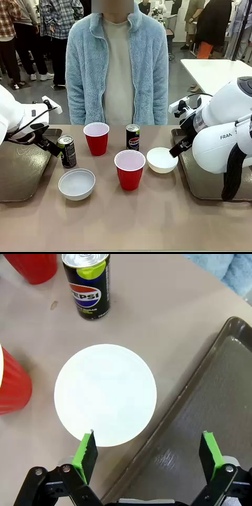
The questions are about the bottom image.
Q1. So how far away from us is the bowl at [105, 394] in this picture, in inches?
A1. 8.1 in

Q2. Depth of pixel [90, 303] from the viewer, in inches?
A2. 8.8 in

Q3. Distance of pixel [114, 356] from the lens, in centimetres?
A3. 21.1 cm

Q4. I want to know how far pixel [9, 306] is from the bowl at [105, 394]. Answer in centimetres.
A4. 24.4 cm

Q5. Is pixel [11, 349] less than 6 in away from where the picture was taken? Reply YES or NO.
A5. NO

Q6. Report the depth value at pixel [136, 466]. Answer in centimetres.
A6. 22.8 cm

